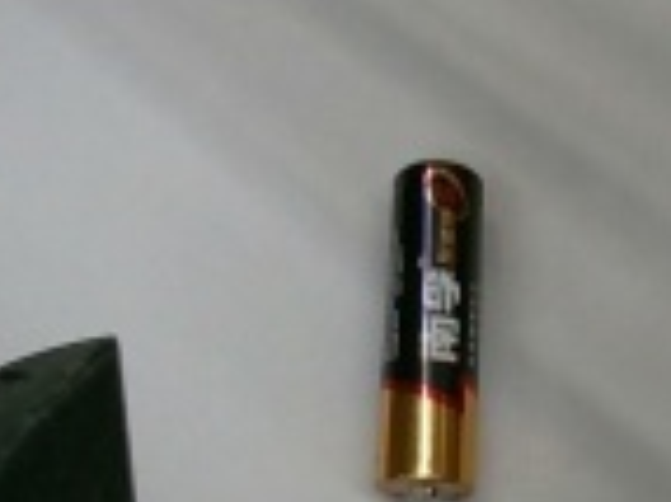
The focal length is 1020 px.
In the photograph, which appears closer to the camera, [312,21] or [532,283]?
[532,283]

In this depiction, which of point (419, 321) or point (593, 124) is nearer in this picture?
point (419, 321)

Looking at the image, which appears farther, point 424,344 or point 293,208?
point 293,208

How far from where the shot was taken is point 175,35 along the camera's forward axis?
7.48 inches

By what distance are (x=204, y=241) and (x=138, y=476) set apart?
39 mm

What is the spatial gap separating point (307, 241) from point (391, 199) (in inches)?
0.61

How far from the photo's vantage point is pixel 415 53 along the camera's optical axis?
0.180 metres

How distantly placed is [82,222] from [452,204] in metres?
0.064

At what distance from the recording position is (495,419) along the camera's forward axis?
14.8cm

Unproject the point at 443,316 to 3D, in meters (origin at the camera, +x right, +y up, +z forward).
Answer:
(0.016, -0.010, 0.146)

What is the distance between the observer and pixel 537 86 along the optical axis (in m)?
0.172

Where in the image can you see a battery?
[434,330]

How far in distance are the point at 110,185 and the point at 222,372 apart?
0.041 metres

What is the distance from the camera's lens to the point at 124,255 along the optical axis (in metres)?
0.172

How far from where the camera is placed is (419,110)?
0.174 metres

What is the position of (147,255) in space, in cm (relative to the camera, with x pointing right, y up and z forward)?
(-3.0, -0.1, 17.1)

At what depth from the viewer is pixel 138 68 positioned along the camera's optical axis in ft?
0.618

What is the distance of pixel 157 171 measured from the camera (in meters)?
0.178
